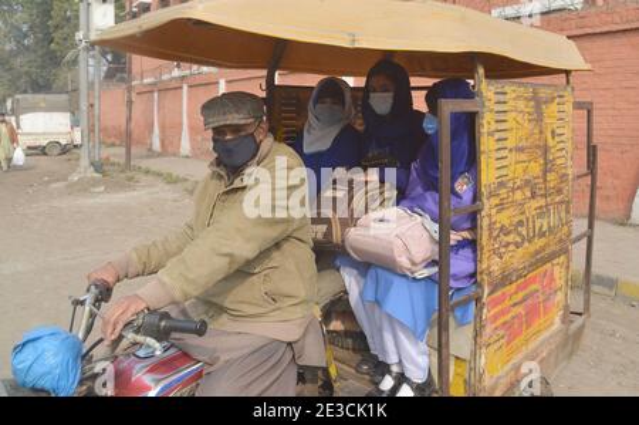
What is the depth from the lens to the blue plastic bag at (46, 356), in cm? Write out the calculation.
Edges: (10, 361), (81, 361)
True size across the line of sight ≈ 22.5 cm
Apparent size = 81 - 10 = 71 px
Focal length ≈ 650 px
Depth = focal length × true size / apparent size = 650 × 22.5 / 71 = 206.0 cm
